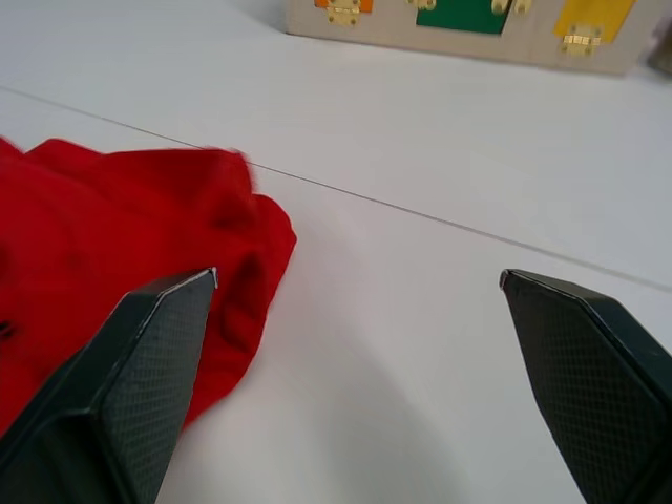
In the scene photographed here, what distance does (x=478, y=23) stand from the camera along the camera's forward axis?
344 mm

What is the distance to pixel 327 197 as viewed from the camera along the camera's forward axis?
0.217 meters

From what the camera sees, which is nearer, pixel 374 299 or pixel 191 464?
pixel 191 464

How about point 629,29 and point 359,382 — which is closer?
point 359,382

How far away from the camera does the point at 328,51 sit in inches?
14.30

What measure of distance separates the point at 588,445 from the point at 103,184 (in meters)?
0.192

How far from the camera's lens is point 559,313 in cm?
7.7

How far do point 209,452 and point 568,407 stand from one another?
0.102m

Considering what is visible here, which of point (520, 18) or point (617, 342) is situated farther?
point (520, 18)

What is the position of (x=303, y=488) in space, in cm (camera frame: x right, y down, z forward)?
(-0.9, 7.0, 11.9)

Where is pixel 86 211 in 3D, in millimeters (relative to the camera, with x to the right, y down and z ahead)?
(-101, -15, 166)

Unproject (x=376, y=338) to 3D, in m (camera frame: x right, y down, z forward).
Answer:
(0.015, 0.034, 0.155)

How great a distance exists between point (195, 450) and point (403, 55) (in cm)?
34.5

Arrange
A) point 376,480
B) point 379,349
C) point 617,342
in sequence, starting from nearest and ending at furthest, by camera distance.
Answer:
point 617,342 < point 376,480 < point 379,349

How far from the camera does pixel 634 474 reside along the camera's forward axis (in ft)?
0.193

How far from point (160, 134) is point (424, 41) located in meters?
0.242

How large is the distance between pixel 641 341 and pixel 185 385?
0.264 ft

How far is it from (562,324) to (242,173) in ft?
0.423

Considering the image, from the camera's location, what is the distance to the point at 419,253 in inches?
7.43

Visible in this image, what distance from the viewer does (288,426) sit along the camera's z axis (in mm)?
131

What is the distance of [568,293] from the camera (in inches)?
2.97

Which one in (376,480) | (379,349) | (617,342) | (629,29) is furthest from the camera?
(629,29)

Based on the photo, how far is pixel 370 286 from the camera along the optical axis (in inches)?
6.85
